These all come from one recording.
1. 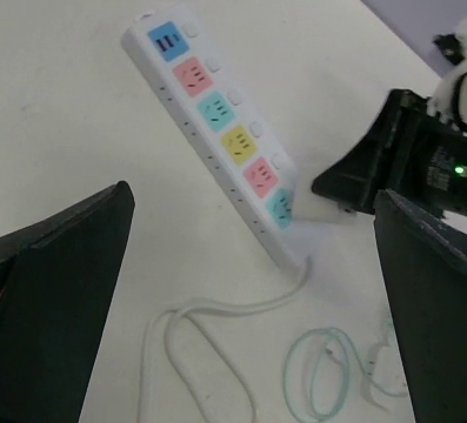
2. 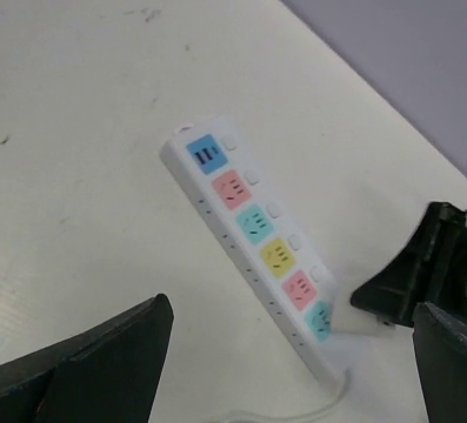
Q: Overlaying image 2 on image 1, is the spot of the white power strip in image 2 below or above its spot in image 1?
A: below
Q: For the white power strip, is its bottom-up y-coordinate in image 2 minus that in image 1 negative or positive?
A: negative
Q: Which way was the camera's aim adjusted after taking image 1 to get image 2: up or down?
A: up
